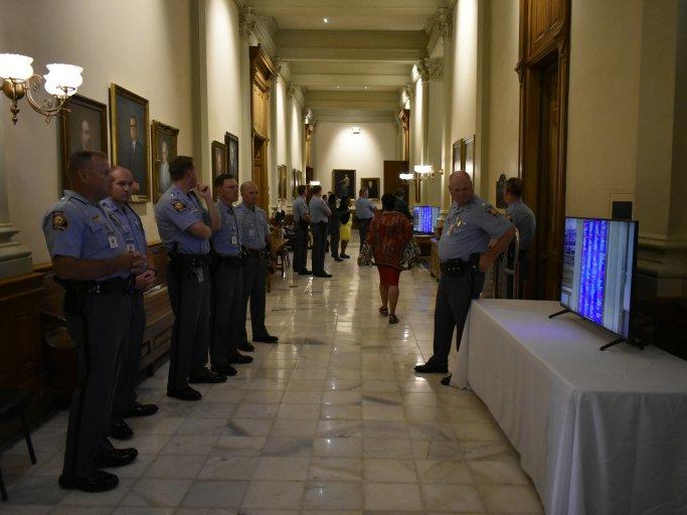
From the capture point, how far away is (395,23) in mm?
14926

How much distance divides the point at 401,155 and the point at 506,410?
71.5 ft

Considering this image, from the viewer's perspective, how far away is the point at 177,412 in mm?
4443

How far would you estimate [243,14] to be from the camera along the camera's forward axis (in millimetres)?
12004

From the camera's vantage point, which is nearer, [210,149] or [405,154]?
[210,149]

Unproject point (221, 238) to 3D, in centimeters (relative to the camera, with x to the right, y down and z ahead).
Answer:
(-98, -15, 523)

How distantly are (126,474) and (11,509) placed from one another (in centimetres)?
57

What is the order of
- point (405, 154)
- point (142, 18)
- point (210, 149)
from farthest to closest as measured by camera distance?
point (405, 154) → point (210, 149) → point (142, 18)

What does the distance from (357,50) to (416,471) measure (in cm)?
1375

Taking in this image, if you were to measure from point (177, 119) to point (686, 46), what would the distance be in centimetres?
614

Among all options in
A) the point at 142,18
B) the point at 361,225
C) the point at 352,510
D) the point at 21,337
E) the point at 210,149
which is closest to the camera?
the point at 352,510

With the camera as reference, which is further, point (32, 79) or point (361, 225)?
point (361, 225)

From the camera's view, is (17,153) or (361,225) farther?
(361,225)

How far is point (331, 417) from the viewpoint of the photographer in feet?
14.2

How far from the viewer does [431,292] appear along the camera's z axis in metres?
10.0

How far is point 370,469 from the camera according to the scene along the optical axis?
351cm

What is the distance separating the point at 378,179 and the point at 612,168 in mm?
22674

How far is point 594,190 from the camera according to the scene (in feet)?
16.2

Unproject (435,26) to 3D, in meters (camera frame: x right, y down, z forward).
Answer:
(2.01, -5.06, 14.11)

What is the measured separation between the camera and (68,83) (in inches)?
166

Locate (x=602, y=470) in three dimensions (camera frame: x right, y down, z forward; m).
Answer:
(1.02, 0.84, 2.53)

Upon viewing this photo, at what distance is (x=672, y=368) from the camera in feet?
9.25

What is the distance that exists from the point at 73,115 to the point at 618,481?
4.49 m
